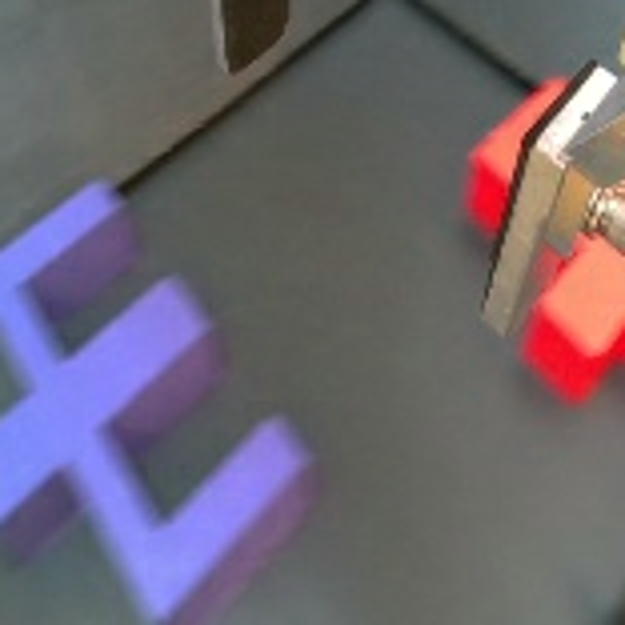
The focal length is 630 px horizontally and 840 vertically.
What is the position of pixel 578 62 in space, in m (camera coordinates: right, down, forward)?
(0.152, -0.107, 0.348)

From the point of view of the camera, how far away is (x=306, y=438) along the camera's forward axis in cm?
27.5

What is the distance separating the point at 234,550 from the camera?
232 mm

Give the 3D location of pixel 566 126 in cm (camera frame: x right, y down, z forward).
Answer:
(4.6, -2.5, 11.0)

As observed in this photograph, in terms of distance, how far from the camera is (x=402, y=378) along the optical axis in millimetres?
286

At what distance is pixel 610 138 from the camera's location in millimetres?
102

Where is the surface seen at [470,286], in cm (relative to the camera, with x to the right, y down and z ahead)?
(7.8, -1.0, 30.8)

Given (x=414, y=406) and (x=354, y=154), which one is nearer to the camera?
(x=414, y=406)

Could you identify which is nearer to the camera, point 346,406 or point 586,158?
point 586,158

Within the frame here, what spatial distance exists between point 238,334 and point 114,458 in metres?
0.079

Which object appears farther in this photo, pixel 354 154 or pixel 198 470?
pixel 354 154

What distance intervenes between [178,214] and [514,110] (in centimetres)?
19.9

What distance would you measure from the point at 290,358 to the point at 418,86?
16.2 cm

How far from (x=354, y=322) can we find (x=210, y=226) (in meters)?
0.089

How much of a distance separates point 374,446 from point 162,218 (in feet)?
0.488

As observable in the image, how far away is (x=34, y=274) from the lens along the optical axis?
28.6cm

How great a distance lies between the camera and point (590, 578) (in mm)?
243

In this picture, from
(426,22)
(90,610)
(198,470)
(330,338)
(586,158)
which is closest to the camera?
(586,158)

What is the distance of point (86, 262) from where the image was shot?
0.303 metres

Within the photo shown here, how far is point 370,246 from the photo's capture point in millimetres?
322

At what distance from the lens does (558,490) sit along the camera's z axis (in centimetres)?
26.0

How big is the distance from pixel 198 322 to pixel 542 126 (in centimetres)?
18.3

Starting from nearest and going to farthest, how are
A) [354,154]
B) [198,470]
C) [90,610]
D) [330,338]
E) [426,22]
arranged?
[90,610] → [198,470] → [330,338] → [354,154] → [426,22]
